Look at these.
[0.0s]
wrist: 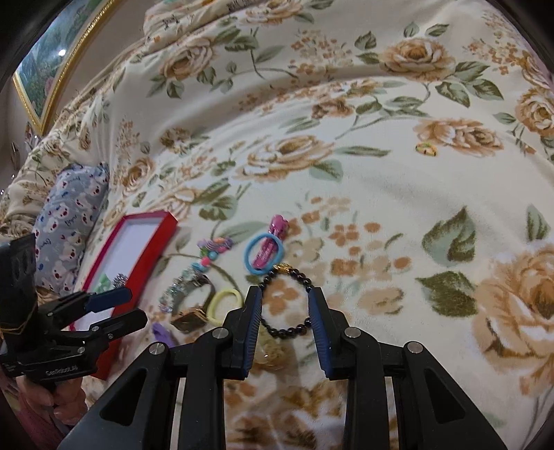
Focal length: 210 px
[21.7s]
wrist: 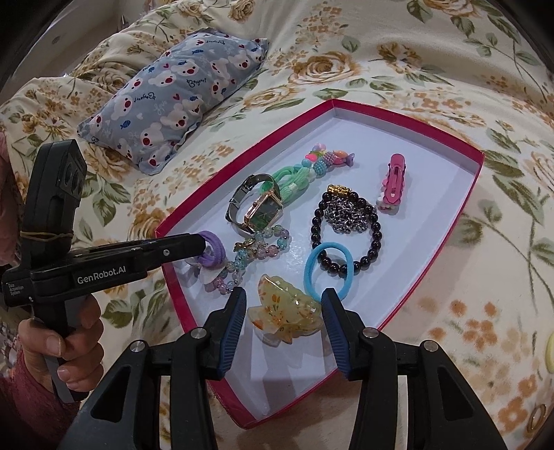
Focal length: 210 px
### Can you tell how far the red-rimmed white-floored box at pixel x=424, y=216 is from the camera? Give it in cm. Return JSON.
{"result_cm": 14.3}

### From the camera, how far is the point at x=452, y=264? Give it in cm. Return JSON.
{"result_cm": 11.8}

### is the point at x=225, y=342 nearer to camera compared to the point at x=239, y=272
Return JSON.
{"result": true}

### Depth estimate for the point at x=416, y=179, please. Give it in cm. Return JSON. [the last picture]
{"result_cm": 16.5}

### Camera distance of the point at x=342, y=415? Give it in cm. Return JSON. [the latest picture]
{"result_cm": 8.8}

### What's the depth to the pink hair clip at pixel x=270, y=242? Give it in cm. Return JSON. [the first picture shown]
{"result_cm": 21.1}

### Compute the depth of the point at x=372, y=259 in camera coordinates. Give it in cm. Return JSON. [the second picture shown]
{"result_cm": 13.7}

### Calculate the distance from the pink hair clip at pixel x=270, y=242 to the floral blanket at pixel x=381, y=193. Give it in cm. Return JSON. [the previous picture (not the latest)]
{"result_cm": 12.4}

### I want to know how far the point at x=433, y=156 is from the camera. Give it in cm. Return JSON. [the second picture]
{"result_cm": 17.1}

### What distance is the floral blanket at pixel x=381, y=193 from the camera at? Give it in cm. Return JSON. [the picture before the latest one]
{"result_cm": 19.8}

